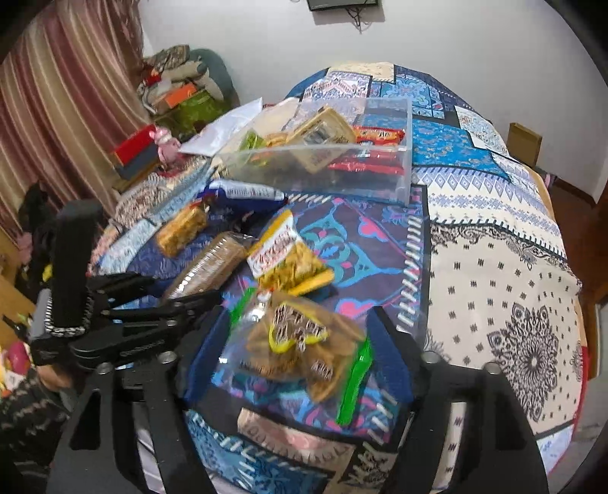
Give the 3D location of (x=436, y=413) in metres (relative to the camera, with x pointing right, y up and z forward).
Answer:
(0.038, -0.044, 0.045)

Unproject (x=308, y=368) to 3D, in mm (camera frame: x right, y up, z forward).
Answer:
(7, -69, 127)

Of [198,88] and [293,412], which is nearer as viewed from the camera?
[293,412]

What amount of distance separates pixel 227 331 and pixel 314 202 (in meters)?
0.20

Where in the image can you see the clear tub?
(403, 167)

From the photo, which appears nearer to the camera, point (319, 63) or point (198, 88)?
point (319, 63)

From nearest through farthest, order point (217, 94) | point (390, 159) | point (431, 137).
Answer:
point (390, 159)
point (431, 137)
point (217, 94)

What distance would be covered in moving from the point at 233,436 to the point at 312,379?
8.5 centimetres

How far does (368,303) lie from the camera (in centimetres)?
17.7

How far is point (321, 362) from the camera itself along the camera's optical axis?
125mm

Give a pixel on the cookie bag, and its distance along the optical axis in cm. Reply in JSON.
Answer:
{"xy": [300, 341], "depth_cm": 12.7}

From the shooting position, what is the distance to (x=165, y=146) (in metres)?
0.93

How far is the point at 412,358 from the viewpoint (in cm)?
6.9

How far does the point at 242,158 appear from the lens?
28.6 cm

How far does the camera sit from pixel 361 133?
0.29 m

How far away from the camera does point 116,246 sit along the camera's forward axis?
14.29 inches

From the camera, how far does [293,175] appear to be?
281mm

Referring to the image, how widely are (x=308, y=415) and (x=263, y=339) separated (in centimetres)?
6.6

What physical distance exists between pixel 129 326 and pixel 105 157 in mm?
1818
